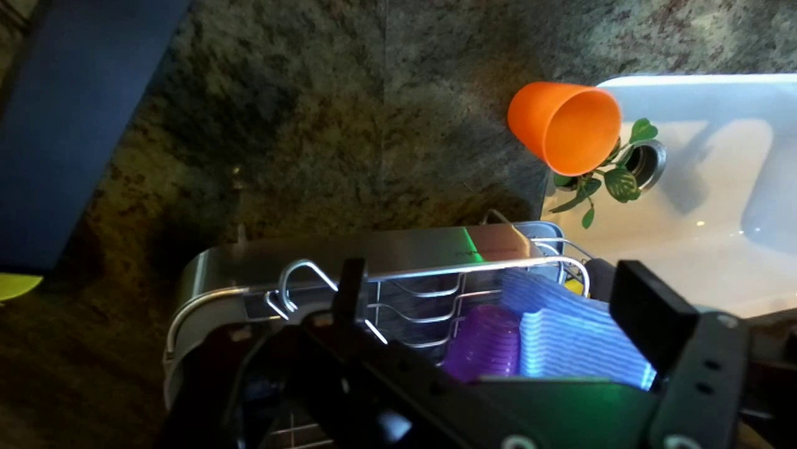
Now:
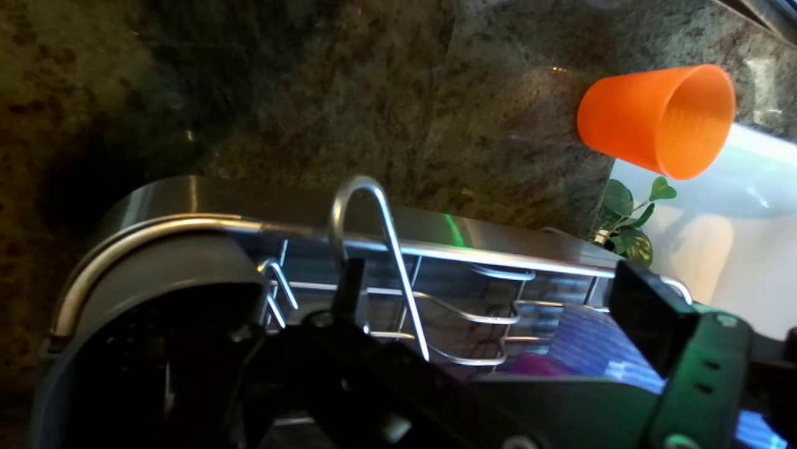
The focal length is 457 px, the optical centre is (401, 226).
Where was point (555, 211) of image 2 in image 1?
[504, 190]
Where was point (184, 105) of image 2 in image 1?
[211, 187]
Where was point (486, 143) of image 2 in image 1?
[431, 157]
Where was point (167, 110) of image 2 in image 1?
[202, 193]
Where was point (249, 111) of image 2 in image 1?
[251, 180]
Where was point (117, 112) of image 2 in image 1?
[175, 201]
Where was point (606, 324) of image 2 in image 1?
[534, 281]
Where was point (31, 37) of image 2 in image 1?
[119, 174]
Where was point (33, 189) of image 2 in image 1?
[143, 252]
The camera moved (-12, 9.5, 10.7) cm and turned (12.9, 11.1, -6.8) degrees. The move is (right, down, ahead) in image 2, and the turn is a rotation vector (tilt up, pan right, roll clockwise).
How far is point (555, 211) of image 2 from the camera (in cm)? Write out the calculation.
Same point in image 1: (504, 190)
Lens distortion: small
Without the rotation = (504, 190) rotated by (-12.9, -11.1, 6.8) degrees = (412, 300)
Shift in x = 412 - 555 = -143 px
Pixels from centre = 412 - 401 = 11 px
Depth = (focal length · move right - pixels from centre · move ahead) / shift = (457 · (-12) - 11 · 10.7) / (-143) = (-5484 - 117.7) / (-143) = -5601.7 / (-143) = 39.2 cm
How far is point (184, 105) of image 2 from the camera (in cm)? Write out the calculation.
Same point in image 1: (211, 187)
Lens distortion: small
Without the rotation = (211, 187) rotated by (-12.9, -11.1, 6.8) degrees = (97, 261)
Shift in y = 261 - 105 = 156 px
Pixels from centre = 261 - 226 = 35 px
Depth = (focal length · move down - pixels from centre · move ahead) / shift = (457 · 9.5 - 35 · 10.7) / 156 = (4341.5 - 374.5) / 156 = 3967 / 156 = 25.4 cm
